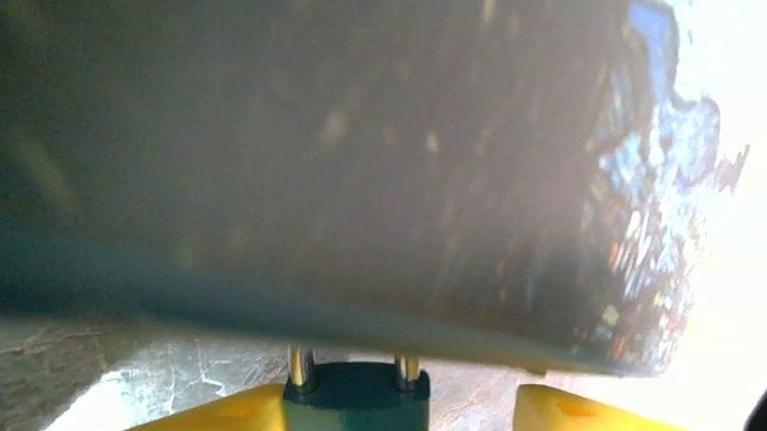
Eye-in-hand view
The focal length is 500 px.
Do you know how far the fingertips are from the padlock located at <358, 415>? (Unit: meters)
About 0.013 m

